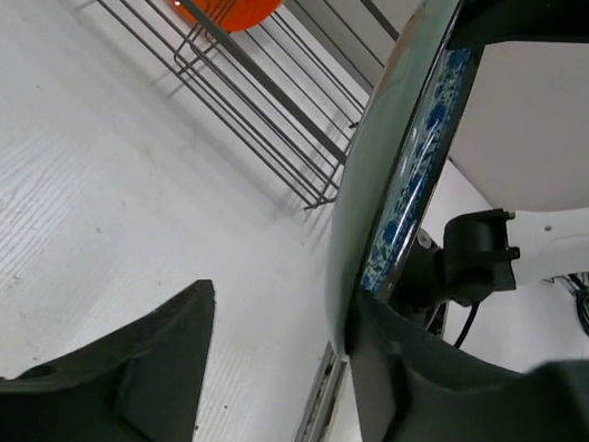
Need to know the nearer one: point (404, 71) or point (539, 221).

point (404, 71)

If you measured from the camera, how much farther would point (509, 261) be than point (528, 25)? Use inches.

9.5 in

Is point (482, 82) or is point (359, 295) the farther one from the camera?

point (482, 82)

How far are point (509, 261) and point (359, 295) from each other? Use inches.

13.9 in

How far from the camera would you say point (288, 303) is? Use inches.

17.0 in

Now find how far point (404, 71) is from point (539, 221). Use inches.

15.1 in

